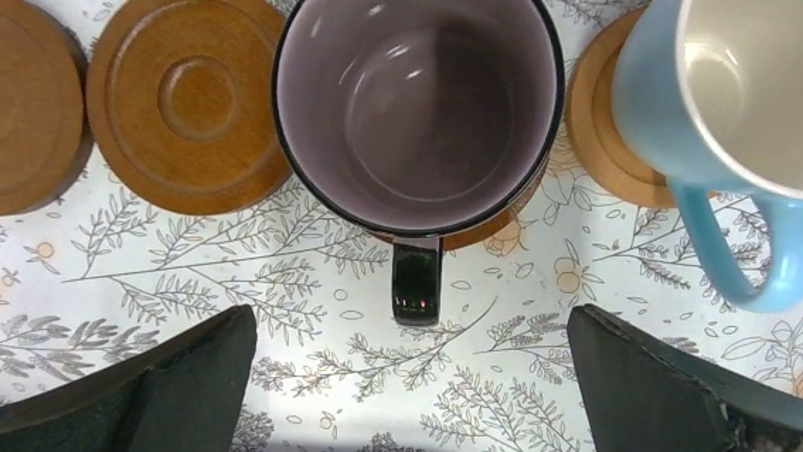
Report fingertip-to-light blue cup located at (738, 87) range. Answer in meters.
Answer: 0.191 metres
The coaster located at (180, 119), left or right of the fingertips, and how much? Answer in meters.
Answer: 0.111 metres to the left
What is the forward (approach-axis) distance from the jaw tips to the coaster located at (180, 119)? Answer in meters.
Answer: 0.134 metres
